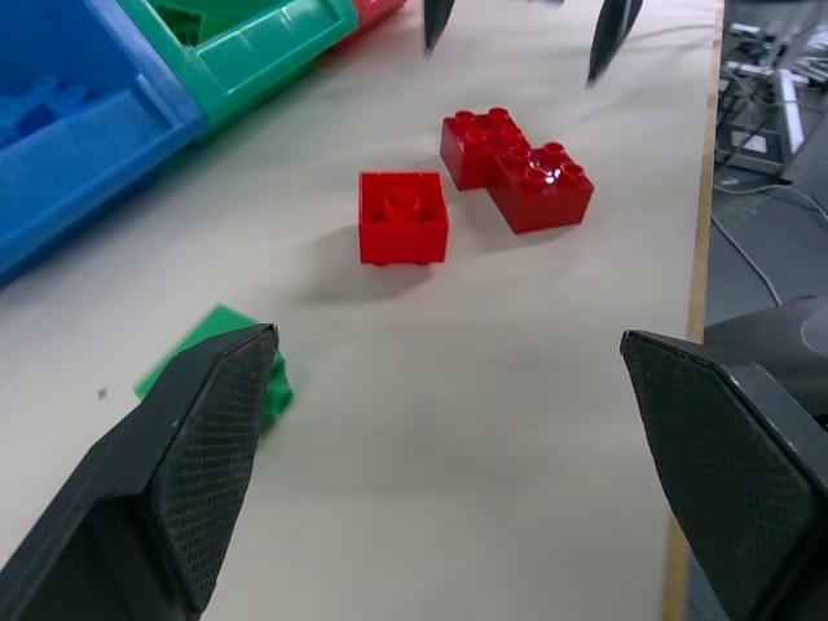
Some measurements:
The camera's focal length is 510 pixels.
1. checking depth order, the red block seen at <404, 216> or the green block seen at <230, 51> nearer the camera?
the red block
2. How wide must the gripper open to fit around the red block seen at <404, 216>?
about 3.2 centimetres
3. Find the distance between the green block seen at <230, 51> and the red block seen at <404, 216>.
about 11.5 centimetres
